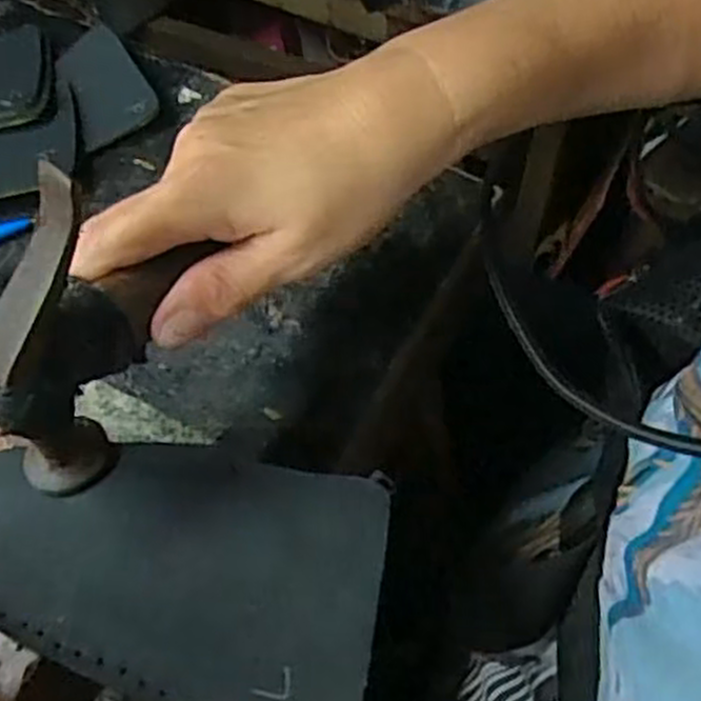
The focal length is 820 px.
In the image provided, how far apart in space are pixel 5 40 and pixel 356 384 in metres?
0.316

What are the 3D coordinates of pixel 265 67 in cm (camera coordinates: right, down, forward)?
(-13.7, -45.5, 126.8)

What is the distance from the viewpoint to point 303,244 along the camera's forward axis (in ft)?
0.861

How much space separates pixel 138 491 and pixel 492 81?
18.6 centimetres

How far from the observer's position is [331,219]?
0.855ft

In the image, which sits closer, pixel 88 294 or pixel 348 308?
pixel 88 294

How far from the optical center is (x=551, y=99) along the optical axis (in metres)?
0.292

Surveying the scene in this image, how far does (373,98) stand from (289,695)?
18.3cm

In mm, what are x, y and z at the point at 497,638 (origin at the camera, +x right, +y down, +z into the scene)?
(59, 115, 357)

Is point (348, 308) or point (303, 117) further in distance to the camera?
point (348, 308)

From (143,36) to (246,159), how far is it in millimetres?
1162

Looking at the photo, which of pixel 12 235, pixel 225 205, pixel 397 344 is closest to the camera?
pixel 225 205

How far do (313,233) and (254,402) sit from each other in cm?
11.2

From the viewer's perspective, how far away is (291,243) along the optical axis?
0.857ft

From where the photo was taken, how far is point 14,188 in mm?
401

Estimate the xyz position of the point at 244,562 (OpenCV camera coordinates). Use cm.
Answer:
(-3.6, 6.9, 28.3)

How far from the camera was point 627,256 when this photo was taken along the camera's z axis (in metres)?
0.958

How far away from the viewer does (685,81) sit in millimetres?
313

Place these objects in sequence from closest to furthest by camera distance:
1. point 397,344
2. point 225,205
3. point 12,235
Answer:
point 225,205 < point 397,344 < point 12,235

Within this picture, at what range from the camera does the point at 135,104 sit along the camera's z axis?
1.399ft

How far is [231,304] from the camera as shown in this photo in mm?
268
